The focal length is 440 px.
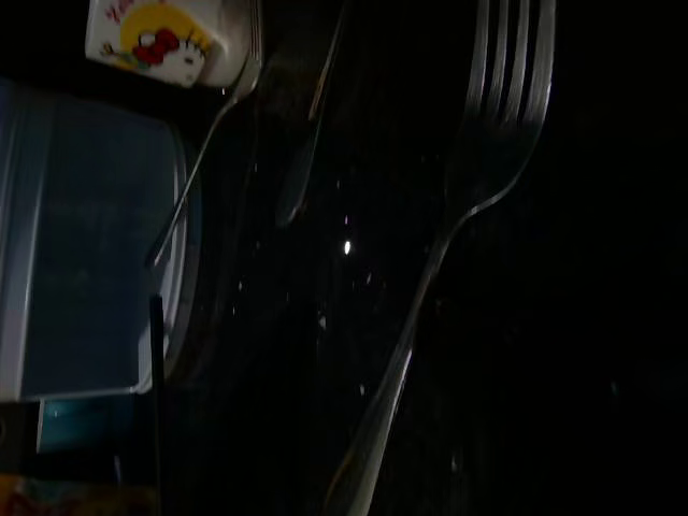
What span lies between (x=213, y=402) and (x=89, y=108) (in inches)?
8.85

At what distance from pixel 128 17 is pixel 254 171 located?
97 millimetres

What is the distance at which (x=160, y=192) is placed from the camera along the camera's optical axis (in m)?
0.302

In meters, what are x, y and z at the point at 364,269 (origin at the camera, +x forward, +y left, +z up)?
(0.150, -0.005, -0.005)

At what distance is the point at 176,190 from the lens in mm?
297

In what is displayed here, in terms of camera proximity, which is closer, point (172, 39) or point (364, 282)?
point (364, 282)

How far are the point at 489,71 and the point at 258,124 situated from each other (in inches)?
6.23

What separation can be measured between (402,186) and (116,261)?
228mm

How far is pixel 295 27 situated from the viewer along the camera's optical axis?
0.694 ft

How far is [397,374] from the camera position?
0.127 metres

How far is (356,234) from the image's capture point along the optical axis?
0.513ft

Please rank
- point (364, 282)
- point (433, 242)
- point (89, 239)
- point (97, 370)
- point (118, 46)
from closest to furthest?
point (433, 242) → point (364, 282) → point (118, 46) → point (89, 239) → point (97, 370)

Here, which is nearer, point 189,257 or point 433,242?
point 433,242

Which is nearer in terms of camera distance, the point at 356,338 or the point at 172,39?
the point at 356,338

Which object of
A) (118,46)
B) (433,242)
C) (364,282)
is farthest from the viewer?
(118,46)

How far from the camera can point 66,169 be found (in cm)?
26.7

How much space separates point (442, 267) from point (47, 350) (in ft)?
0.899

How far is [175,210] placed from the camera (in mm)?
288

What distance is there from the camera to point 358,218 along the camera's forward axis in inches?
6.14

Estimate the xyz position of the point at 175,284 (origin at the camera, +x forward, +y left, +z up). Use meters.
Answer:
(0.290, 0.115, -0.020)

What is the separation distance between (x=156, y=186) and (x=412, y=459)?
0.845 ft

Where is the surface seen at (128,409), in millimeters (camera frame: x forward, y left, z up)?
(417, 211, -147)

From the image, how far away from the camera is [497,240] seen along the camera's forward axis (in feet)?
0.352
